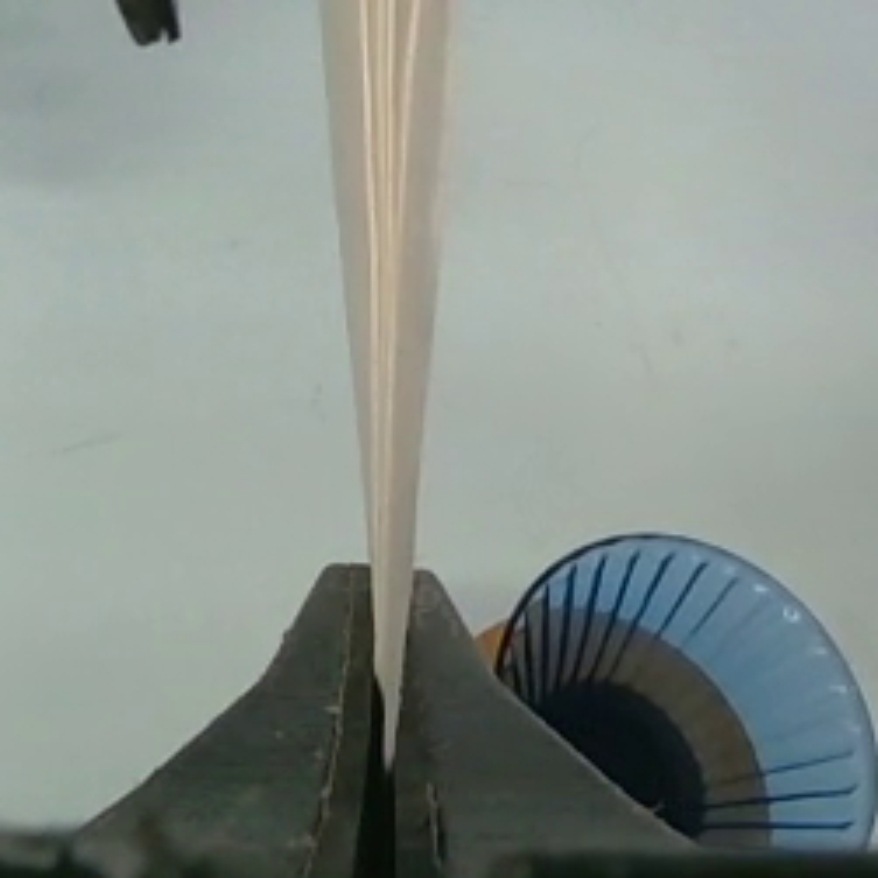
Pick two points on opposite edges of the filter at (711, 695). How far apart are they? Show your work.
Physical span ≈ 9.3 cm
Edges: (561, 564), (869, 834)
Span in the image = sqrt((869 - 561)^2 + (834 - 564)^2) = 410 px
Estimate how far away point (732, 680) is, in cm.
35.1
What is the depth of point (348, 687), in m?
0.107
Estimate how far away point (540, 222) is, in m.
0.647
